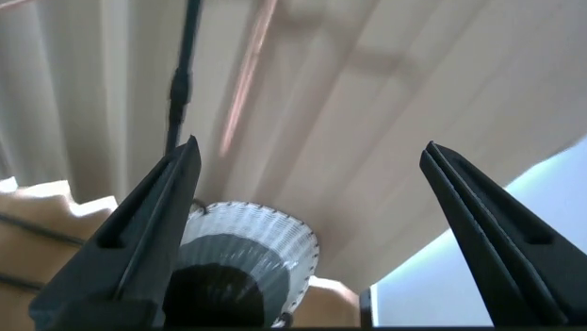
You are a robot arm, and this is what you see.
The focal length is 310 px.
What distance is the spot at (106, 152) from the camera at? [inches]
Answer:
35.8
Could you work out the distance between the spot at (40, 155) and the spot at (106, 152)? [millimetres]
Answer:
218
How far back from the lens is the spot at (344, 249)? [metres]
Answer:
1.171
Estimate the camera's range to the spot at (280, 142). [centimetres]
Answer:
85.8
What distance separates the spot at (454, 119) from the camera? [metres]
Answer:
0.761
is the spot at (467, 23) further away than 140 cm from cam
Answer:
No
